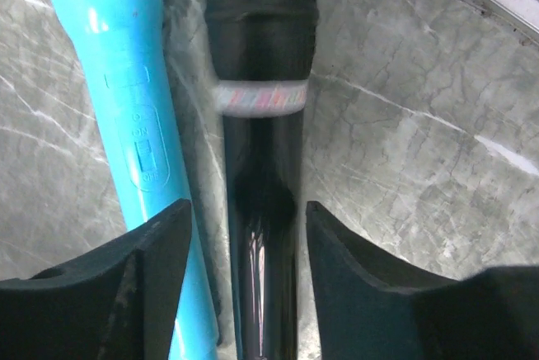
**On which side of the blue microphone at [128, 106], left or right as the camera sees it, should a brace go so it doesn't tip when the gripper pushes it sideways?**
left

**To shift the view from the blue microphone at [128, 106] toward the black microphone at [261, 130], should the camera pan left or right?**
right

